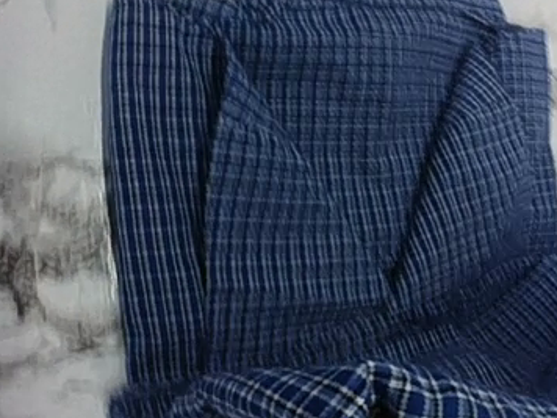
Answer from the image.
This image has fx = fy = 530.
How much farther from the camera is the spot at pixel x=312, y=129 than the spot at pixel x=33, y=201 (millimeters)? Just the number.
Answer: 49
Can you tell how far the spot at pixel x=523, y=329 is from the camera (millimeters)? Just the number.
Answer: 267
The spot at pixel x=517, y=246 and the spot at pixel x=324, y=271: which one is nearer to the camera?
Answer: spot at pixel x=324, y=271
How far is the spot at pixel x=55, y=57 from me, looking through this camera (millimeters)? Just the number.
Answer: 220
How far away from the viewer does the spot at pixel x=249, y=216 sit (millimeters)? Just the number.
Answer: 241
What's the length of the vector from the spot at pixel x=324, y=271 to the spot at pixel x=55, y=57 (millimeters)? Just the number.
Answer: 161
